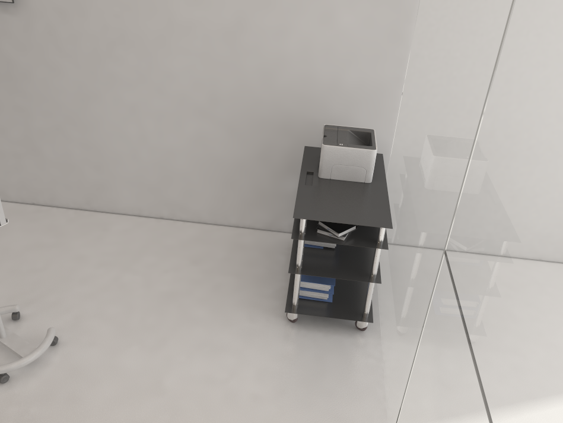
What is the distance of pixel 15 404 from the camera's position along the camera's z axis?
284 cm

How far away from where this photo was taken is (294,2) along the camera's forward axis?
135 inches

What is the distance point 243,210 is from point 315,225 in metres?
1.23

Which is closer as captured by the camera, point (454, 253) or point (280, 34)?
point (454, 253)

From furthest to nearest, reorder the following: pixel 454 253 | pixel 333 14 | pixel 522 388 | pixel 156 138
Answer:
pixel 156 138 → pixel 333 14 → pixel 454 253 → pixel 522 388

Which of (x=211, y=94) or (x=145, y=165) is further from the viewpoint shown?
(x=145, y=165)

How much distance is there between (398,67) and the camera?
3582 mm

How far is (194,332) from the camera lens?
336 cm

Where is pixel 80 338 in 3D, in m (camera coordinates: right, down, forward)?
(-1.24, 0.79, 3.26)

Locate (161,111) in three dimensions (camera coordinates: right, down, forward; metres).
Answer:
(-0.90, -0.74, 3.94)

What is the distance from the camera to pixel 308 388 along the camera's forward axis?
3.04 m

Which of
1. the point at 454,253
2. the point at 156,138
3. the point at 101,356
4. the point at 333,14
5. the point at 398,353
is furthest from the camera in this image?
the point at 156,138

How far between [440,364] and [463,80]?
110 cm

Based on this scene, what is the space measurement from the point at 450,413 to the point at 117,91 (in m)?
3.18

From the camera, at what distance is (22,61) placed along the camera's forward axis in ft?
12.6

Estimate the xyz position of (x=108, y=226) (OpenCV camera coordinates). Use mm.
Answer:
(-1409, 123, 4300)

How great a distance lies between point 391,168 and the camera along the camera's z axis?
3.77 meters

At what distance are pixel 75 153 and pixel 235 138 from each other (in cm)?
133

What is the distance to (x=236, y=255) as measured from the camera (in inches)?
161

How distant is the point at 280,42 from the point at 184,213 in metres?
1.64

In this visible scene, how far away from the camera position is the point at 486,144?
1690 millimetres

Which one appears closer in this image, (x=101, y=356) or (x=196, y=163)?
(x=101, y=356)

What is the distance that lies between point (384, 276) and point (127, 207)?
2.21 meters
